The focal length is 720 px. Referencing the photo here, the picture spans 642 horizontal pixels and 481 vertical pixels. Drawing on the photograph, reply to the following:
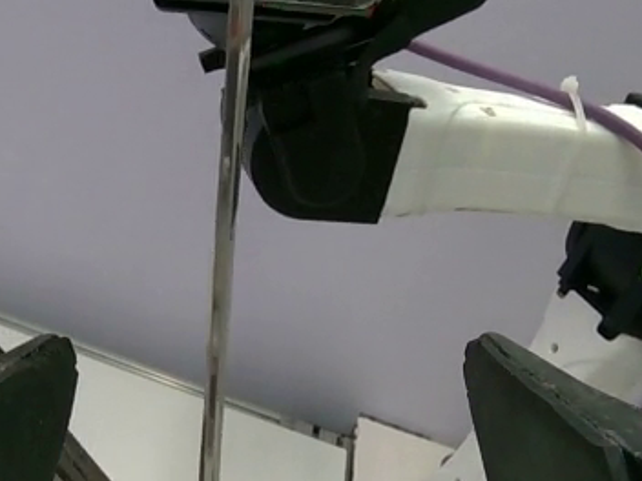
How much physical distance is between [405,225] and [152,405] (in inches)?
12.64

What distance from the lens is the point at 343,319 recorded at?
786 millimetres

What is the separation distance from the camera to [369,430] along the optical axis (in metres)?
0.81

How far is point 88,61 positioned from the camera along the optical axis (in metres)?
0.70

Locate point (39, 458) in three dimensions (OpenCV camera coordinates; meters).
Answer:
(-0.052, 0.040, 0.129)

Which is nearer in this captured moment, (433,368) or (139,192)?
(139,192)

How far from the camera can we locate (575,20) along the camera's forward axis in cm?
64.2

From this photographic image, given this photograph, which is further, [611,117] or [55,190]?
[55,190]

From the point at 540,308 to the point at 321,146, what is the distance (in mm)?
548

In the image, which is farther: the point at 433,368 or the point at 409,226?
the point at 433,368

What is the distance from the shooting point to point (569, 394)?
0.345 ft

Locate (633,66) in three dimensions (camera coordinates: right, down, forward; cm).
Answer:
(28.0, -15.6, 65.3)

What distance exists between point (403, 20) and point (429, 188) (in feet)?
0.25

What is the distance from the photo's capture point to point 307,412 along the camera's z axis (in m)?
0.83

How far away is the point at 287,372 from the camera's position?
0.82 meters

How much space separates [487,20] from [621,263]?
31.2 cm

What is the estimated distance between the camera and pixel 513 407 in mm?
120

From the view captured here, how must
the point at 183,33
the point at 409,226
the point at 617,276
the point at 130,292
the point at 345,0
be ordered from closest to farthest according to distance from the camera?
the point at 345,0, the point at 617,276, the point at 183,33, the point at 409,226, the point at 130,292

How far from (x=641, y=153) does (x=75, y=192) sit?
1.895 feet

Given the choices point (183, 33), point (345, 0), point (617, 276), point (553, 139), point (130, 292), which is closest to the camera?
point (345, 0)

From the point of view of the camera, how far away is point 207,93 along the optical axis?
70.7 centimetres

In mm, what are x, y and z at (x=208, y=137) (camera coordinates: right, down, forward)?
(-114, -104, 723)

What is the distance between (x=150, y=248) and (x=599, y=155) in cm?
53.1
